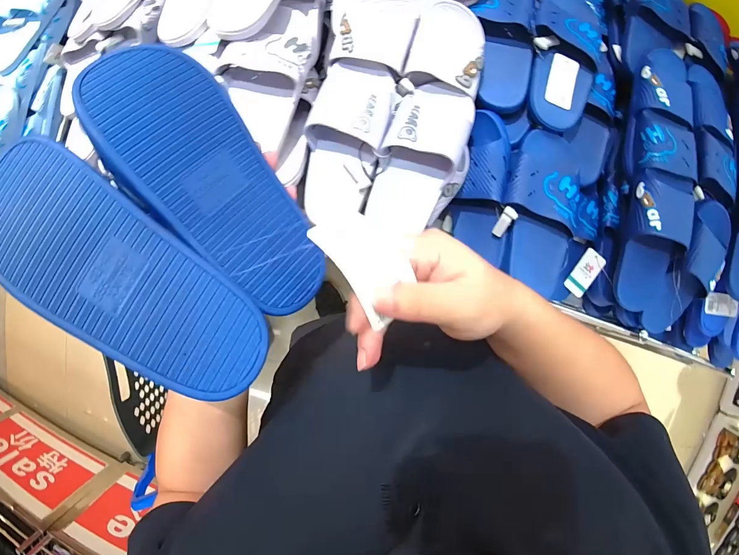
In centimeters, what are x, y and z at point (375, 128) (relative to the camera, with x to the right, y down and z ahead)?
(1.0, -18.5, 44.3)

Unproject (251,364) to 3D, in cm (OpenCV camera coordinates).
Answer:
(-7.7, 5.7, 23.4)

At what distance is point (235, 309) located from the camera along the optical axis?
0.767 feet

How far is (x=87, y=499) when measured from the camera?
98.5cm

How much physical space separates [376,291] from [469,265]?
63mm

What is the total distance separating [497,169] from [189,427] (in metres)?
0.50

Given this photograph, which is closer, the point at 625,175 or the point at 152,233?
the point at 152,233

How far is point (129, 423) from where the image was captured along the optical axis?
2.604 ft

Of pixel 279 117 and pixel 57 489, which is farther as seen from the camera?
pixel 57 489

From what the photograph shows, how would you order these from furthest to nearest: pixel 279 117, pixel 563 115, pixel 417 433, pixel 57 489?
pixel 57 489, pixel 563 115, pixel 279 117, pixel 417 433

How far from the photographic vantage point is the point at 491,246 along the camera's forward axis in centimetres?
54.2

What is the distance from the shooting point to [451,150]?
43.3 centimetres

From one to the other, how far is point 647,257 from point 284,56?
0.59 meters

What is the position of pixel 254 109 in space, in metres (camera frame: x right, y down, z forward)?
(-0.137, -0.212, 0.420)

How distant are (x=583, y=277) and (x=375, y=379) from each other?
0.47 m

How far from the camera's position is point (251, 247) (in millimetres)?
261

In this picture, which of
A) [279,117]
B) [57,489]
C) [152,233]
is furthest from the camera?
[57,489]

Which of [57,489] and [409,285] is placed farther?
[57,489]

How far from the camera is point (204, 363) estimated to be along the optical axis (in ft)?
0.72

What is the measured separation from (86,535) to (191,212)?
1.48m

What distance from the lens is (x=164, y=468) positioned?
12.01 inches

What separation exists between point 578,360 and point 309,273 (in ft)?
0.76

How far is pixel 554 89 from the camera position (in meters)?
0.46
